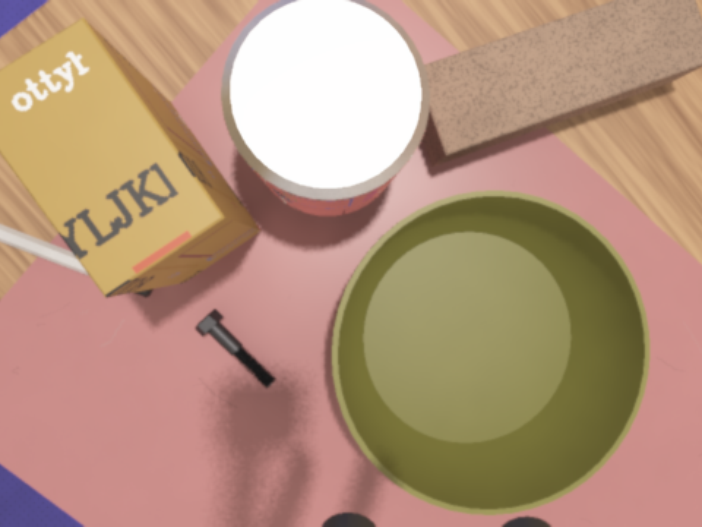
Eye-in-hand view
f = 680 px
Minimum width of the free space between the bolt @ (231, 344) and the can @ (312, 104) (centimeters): 6.3 centimeters
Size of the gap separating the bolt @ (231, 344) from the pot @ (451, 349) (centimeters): 3.8 centimeters
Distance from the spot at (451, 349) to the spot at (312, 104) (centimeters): 16.1 centimeters
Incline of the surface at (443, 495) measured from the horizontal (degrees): 86°
